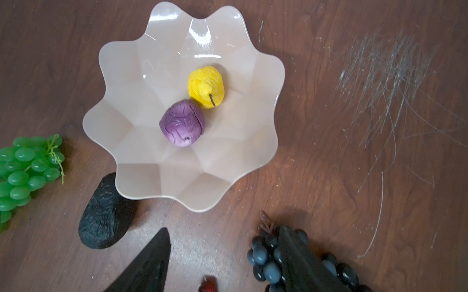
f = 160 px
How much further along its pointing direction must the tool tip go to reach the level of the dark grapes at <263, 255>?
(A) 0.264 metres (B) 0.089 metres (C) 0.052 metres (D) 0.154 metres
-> C
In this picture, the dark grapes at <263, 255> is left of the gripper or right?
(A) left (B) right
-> B
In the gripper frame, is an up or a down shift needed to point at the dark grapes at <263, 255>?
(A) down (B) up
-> A
